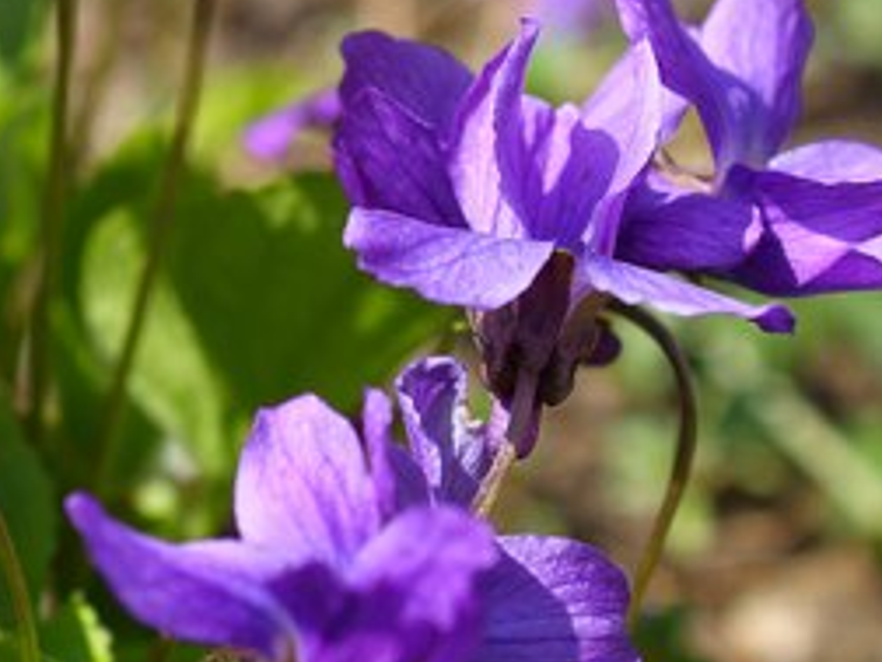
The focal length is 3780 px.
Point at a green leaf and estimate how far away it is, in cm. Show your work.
Pixel: (243, 306)
Edges: (75, 288), (435, 331)
Apparent size = √((435 − 75)² + (331 − 288)²) = 363 px
Physical size ≈ 2.1 cm
Distance = focal length × physical size ÷ apparent size = 3780 × 2.1 ÷ 363 = 21.9 cm
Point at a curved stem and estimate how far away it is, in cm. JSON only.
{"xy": [176, 141], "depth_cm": 21.1}
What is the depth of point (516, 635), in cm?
17.0
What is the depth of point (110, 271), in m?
0.23
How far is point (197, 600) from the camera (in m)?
0.16
